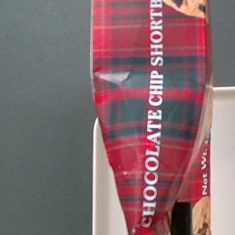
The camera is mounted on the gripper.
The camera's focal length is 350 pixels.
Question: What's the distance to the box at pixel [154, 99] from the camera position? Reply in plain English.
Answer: 0.095 m from the camera.

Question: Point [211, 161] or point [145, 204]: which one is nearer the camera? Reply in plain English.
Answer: Point [145, 204] is in front.

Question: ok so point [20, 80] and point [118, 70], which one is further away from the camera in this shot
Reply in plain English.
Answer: Point [20, 80], I'd say.

